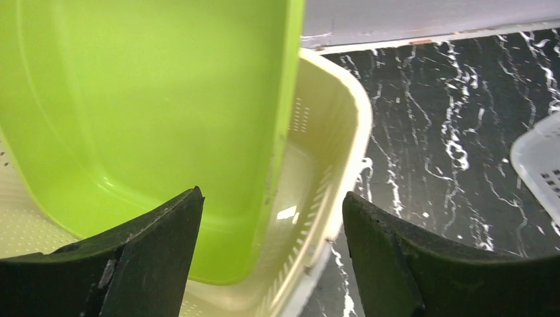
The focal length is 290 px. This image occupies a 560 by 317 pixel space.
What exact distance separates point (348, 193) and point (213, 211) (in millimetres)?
246

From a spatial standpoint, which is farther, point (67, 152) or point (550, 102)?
point (550, 102)

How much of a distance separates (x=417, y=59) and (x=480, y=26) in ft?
0.37

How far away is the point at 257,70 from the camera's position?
244 mm

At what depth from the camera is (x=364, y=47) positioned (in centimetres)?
43.7

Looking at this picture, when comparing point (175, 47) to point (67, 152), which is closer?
point (175, 47)

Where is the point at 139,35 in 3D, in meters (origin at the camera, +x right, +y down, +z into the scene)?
(-0.126, -0.118, 0.264)

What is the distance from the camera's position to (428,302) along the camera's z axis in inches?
2.56

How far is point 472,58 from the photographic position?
424 millimetres

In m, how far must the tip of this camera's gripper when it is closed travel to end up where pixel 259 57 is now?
0.14

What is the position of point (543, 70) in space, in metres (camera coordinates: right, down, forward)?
(0.392, -0.132, 0.413)

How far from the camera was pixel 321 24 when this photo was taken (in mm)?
416

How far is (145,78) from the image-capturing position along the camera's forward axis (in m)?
0.29

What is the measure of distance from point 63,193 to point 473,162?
1.715 feet

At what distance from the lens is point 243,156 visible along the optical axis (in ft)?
0.98

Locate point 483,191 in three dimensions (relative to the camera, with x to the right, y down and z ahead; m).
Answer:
(0.277, 0.041, 0.376)

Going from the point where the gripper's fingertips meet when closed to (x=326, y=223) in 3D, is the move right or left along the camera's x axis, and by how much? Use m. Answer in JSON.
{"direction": "right", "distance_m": 0.036}

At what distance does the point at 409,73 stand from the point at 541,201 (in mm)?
242

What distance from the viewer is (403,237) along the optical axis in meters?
0.09

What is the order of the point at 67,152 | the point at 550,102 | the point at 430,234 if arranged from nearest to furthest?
the point at 430,234, the point at 67,152, the point at 550,102

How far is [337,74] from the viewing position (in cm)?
21.4

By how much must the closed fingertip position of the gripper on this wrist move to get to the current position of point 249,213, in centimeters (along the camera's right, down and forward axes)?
(-2.8, 4.3, 19.0)

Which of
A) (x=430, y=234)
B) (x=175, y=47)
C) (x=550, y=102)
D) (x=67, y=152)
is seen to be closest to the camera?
(x=430, y=234)

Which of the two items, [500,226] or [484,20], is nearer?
[500,226]

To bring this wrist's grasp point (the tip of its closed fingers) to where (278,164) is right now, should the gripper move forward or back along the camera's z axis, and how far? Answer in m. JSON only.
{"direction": "forward", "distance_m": 0.061}

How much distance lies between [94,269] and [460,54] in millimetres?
520
